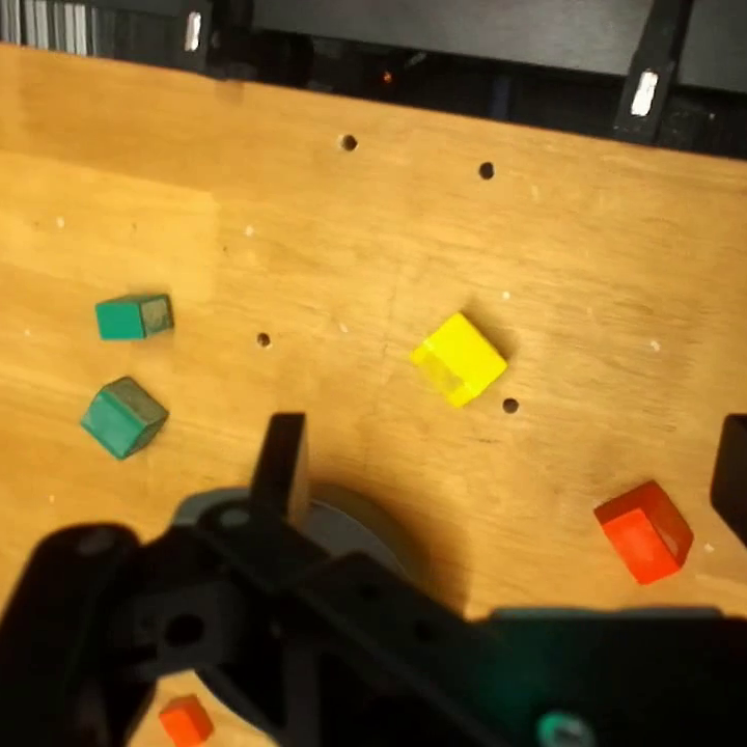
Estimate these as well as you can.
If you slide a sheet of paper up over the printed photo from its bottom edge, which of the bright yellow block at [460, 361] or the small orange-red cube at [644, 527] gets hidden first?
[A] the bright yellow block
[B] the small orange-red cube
B
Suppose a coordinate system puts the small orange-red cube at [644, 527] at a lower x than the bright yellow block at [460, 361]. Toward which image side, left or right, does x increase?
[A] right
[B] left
B
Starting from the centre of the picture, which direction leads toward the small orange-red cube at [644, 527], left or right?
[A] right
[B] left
A
